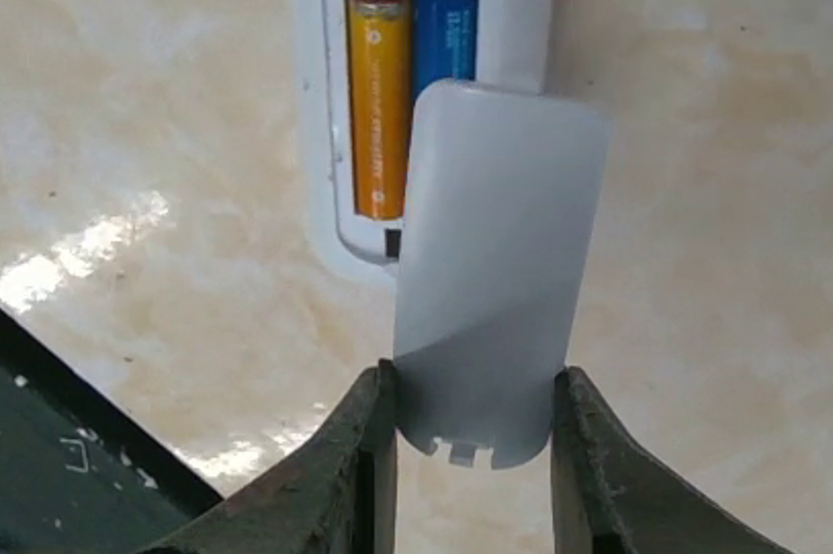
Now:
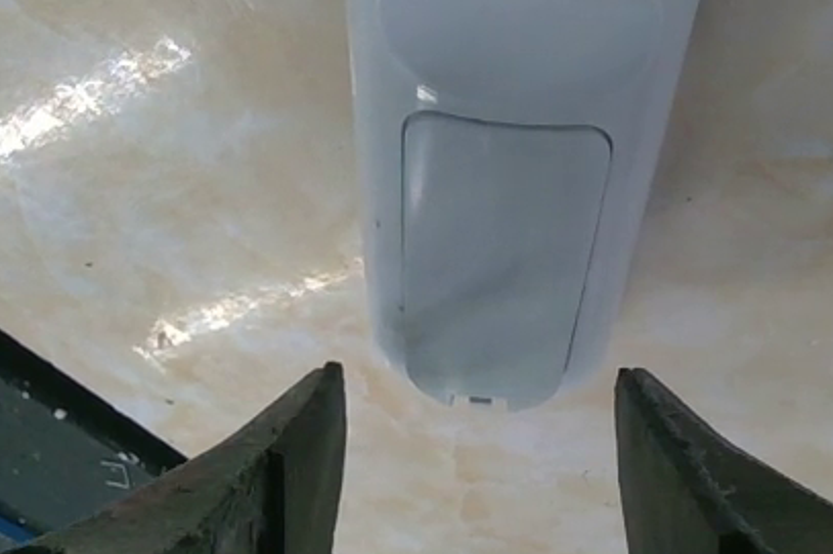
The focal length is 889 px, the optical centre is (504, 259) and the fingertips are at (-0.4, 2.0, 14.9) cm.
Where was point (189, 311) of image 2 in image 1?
[146, 245]
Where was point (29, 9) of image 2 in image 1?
out of view
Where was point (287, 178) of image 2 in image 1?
[232, 83]
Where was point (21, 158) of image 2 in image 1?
out of view
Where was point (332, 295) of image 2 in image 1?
[278, 214]
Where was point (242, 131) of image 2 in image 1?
[190, 33]
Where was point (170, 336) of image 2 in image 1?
[128, 276]
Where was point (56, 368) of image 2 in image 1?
[17, 324]
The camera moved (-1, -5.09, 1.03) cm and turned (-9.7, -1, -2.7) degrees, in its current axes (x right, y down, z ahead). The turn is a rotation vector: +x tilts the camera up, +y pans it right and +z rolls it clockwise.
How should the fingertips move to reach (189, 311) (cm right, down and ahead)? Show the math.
In image 1: (146, 245)
Lens distortion: small
Without the rotation = (146, 245) rotated by (9.7, 1, 2.7) degrees = (162, 76)
Parallax in y = 76 - 311 = -235 px
Pixels from centre = 76 - 259 = -183 px
Depth = (focal length · move down - pixels from centre · move ahead) / parallax = (889 · (-5.09) - (-183) · 1.03) / (-235) = (-4525.01 - (-188.49)) / (-235) = -4336.52 / (-235) = 18.5 cm
Right of the camera = (x - centre x) · depth / focal length = (189 - 504) · 18.5 / 889 = -6.6 cm
Down from the camera = (y - centre y) · depth / focal length = (311 - 259) · 18.5 / 889 = 1.1 cm
Offset = (right, down, depth) - fingertips = (-6.6, 1.1, 18.5) - (-0.4, 2.0, 14.9) = (-6.2, -0.9, 3.6) cm
Between the fingers? no
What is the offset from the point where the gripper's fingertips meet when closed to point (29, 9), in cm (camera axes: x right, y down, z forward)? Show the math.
In image 1: out of view, so can't triangulate
Estimated depth ≈ 13.0 cm
Right of the camera = (x - centre x) · depth / focal length = (29 - 504) · 13.0 / 889 = -6.9 cm
Down from the camera = (y - centre y) · depth / focal length = (9 - 259) · 13.0 / 889 = -3.7 cm
Offset = (right, down, depth) - fingertips = (-6.9, -3.7, 13.0) - (-0.4, 2.0, 14.9) = (-6.5, -5.7, -1.9) cm
Between the fingers? no
